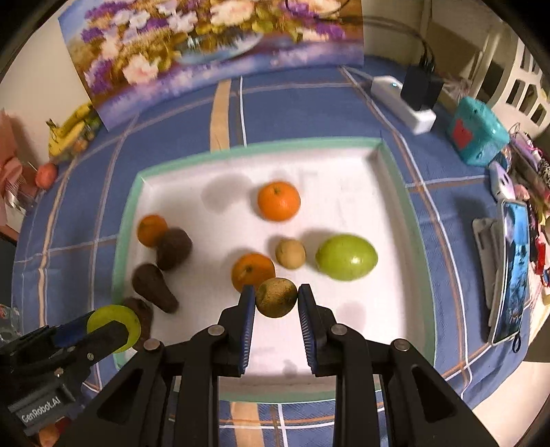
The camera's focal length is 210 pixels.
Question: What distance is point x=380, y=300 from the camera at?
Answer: Along the camera's viewing axis, point x=380, y=300 is 0.162 m out.

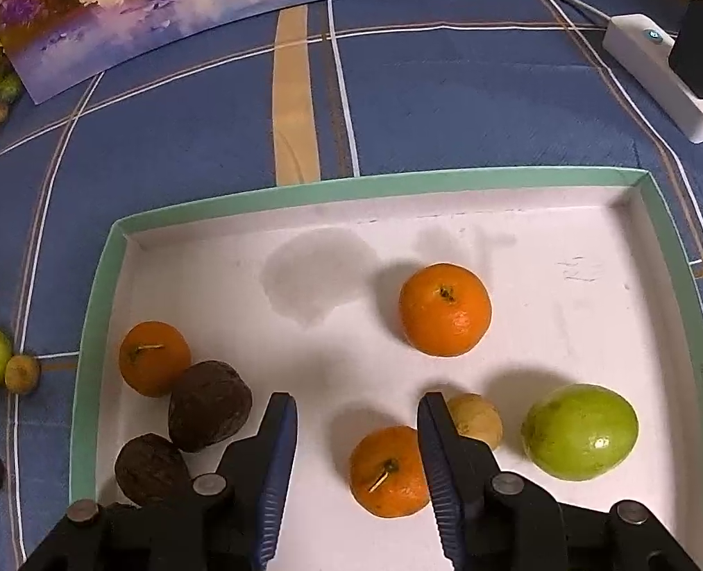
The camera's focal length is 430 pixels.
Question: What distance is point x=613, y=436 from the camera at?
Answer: Along the camera's viewing axis, point x=613, y=436 is 0.127 m out.

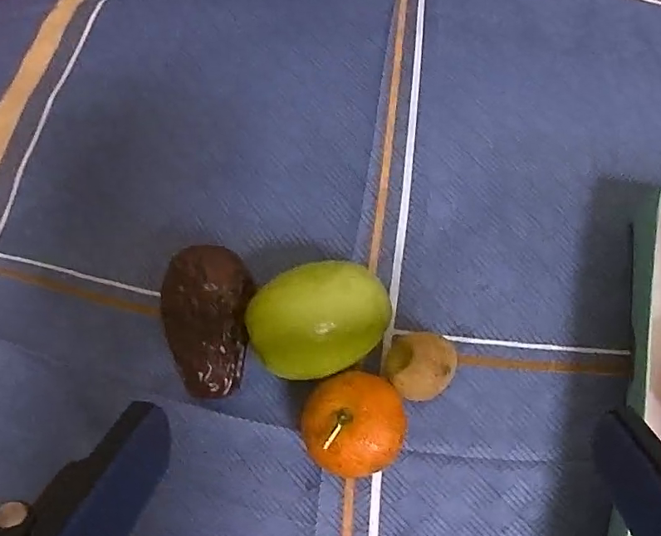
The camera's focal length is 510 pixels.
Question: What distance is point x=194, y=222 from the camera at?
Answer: Along the camera's viewing axis, point x=194, y=222 is 0.216 m out.

